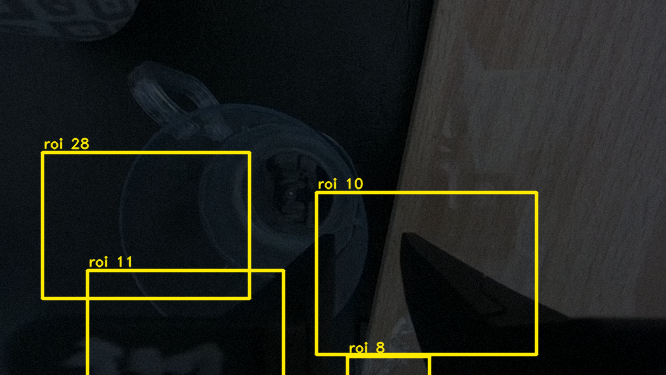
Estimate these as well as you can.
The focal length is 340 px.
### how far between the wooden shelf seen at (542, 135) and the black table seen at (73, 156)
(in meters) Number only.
0.229

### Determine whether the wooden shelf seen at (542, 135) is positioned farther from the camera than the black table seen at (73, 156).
no

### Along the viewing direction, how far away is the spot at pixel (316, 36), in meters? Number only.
0.168

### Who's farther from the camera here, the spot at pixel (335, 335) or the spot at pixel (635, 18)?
spot at pixel (335, 335)

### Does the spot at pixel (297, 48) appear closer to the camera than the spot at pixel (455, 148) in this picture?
no

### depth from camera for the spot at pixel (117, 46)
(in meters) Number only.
0.175

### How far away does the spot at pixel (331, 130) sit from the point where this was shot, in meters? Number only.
0.173

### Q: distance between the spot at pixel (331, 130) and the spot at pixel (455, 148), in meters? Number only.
0.067

